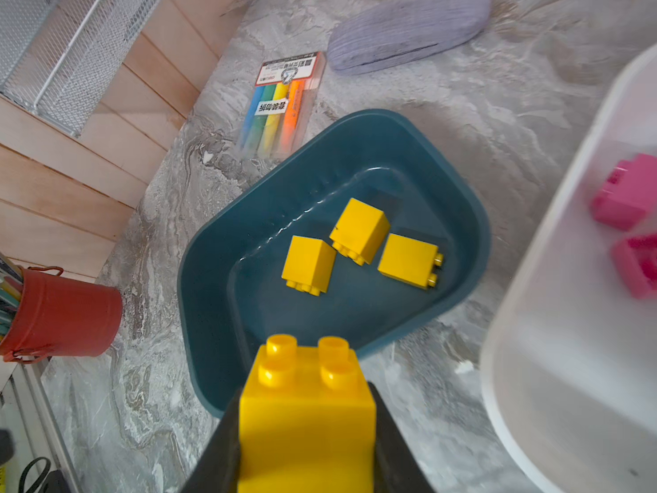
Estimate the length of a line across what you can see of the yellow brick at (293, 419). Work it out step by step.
True size ~ 3.1 cm
Opposite edges: (239, 418), (375, 421)
Apparent size = sqrt((375 - 239)**2 + (421 - 418)**2) = 136 px
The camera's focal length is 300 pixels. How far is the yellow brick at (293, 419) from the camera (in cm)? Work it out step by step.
Depth = focal length * true size / apparent size = 300 * 3.1 / 136 = 6.8 cm
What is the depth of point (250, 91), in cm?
43.6
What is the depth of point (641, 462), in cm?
15.9
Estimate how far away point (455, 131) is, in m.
0.27
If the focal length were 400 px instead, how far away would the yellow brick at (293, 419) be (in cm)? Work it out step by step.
Depth = focal length * true size / apparent size = 400 * 3.1 / 136 = 9.1 cm
